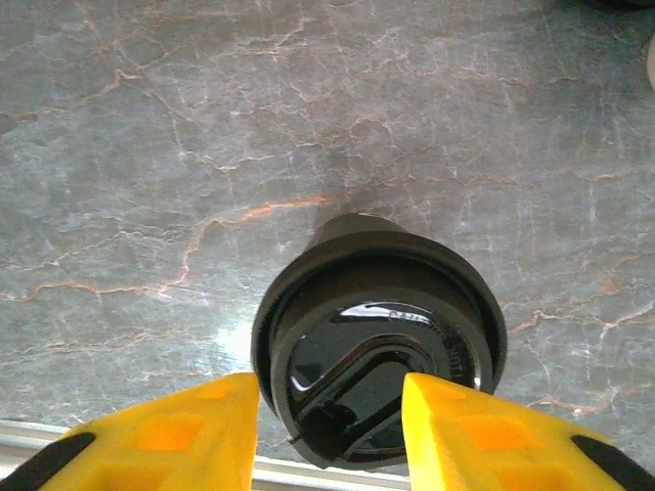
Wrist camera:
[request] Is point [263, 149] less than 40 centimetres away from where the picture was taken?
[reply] yes
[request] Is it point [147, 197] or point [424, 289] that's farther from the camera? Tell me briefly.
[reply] That would be point [147, 197].
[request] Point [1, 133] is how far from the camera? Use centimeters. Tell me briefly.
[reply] Somewhere near 22.8 centimetres.
